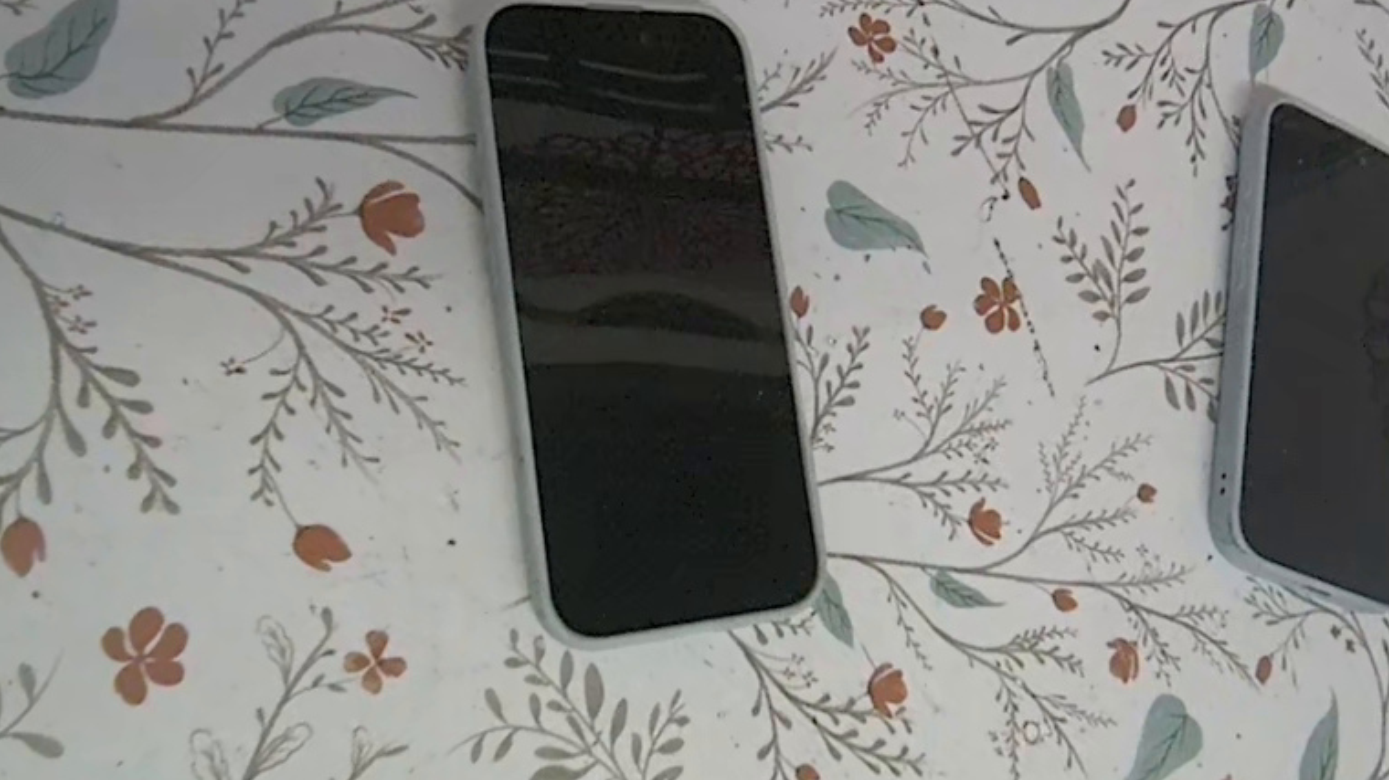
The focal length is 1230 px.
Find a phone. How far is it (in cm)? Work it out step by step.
Pixel: (616, 112)
Endpoints: (598, 0), (685, 624)
Apparent size = √((685 - 598)² + (624 - 0)²) = 630 px
Real size ≈ 14.7 cm
Distance from the camera = focal length × real size / apparent size = 1230 × 14.7 / 630 = 28.7 cm
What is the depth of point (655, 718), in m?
0.291
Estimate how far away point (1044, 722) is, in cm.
33.3
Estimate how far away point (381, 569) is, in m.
0.274
